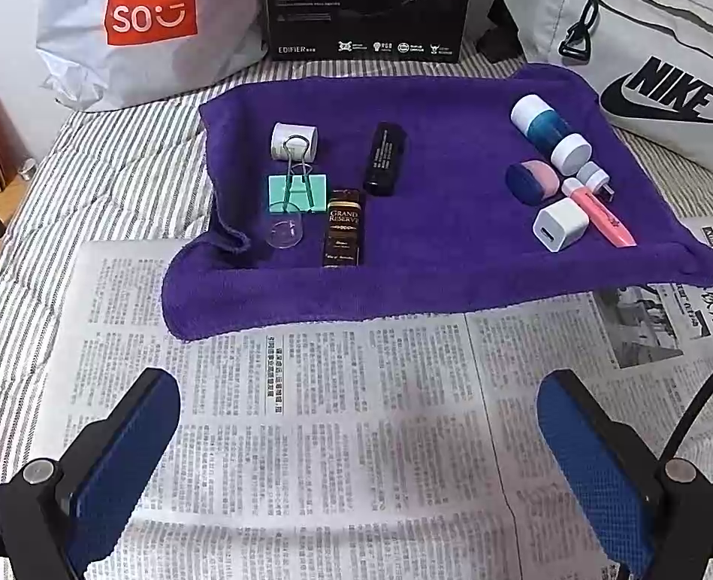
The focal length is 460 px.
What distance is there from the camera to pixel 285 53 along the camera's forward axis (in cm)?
44.3

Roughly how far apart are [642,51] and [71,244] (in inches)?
20.81

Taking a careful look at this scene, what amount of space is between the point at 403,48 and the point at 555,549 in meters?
0.470

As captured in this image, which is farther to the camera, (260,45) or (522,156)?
(260,45)

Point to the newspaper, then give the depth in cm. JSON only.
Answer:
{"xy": [327, 475], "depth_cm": 22.6}

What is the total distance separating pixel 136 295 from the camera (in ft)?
0.932

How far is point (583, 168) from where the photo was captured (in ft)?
1.097

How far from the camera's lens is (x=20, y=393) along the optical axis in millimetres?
239

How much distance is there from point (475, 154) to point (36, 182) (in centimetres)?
40.2

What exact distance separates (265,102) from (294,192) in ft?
0.355

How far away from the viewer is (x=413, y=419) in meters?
0.247

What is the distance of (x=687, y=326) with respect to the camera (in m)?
0.276

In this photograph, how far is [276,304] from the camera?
0.871 ft

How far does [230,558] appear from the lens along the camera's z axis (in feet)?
0.640

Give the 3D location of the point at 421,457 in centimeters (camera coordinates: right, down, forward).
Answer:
(3.4, 9.0, 23.3)

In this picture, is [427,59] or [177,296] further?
[427,59]

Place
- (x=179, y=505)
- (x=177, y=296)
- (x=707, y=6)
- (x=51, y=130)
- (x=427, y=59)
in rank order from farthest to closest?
(x=51, y=130)
(x=427, y=59)
(x=707, y=6)
(x=177, y=296)
(x=179, y=505)

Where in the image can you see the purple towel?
(441, 263)

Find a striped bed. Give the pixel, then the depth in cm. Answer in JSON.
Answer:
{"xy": [125, 166], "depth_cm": 36.1}

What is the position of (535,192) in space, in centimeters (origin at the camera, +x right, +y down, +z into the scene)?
(13.5, -7.1, 32.3)
